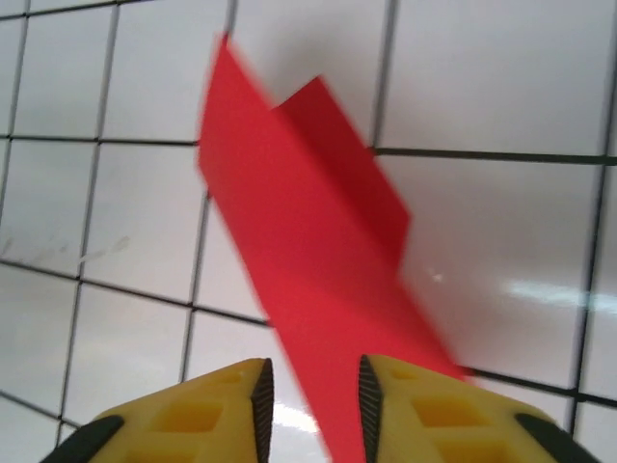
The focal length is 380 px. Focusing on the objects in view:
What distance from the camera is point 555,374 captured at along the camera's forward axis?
16.2 centimetres

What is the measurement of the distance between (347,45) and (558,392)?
0.640 feet

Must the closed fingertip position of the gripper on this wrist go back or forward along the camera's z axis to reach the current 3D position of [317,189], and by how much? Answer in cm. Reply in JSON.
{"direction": "forward", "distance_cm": 6.1}

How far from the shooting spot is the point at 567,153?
16.5 centimetres

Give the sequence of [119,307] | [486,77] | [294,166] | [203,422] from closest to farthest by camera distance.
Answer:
[203,422] → [294,166] → [486,77] → [119,307]

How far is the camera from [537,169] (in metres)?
0.169

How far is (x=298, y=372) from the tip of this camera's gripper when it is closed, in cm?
10.5

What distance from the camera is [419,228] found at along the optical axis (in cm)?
18.6

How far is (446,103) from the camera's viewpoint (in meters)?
0.184

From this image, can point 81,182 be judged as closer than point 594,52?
No

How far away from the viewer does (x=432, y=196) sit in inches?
7.28

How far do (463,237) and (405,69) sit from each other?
0.294ft

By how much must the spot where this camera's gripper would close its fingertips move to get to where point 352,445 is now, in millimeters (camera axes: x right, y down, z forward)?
(19, 65, 87)

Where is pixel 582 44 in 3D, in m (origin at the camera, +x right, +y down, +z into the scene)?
(0.120, -0.083, 0.165)

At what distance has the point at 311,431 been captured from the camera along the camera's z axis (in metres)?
0.201

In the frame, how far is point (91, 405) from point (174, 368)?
3.09 inches

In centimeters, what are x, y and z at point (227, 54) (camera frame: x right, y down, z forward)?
(-3.4, -7.7, 16.1)

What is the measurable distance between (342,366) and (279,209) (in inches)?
3.00

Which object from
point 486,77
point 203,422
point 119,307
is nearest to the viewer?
point 203,422

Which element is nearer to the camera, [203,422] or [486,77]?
[203,422]

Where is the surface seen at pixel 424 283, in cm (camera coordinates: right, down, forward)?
(5.6, 2.3, 18.4)

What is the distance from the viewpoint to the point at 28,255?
290 mm

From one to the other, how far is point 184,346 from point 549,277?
20.0 centimetres

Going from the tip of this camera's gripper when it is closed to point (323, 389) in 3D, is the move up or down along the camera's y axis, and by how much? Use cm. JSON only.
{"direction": "down", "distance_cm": 4.0}

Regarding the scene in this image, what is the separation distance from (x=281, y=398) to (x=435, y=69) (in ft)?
0.620

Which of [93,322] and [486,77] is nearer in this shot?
[486,77]

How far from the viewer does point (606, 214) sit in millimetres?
159
